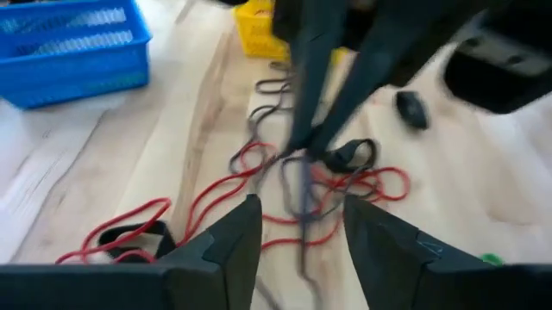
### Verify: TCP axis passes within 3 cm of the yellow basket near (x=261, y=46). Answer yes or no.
no

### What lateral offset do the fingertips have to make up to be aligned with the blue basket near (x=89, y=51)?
Looks like 18.3 cm left.

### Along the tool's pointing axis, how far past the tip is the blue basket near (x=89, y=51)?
Roughly 17.3 cm ahead of the tips.

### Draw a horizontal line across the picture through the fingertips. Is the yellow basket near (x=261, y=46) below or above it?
The yellow basket near (x=261, y=46) appears above the fingertips in the picture.

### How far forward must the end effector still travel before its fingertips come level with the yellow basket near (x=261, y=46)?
Roughly 28.5 cm.

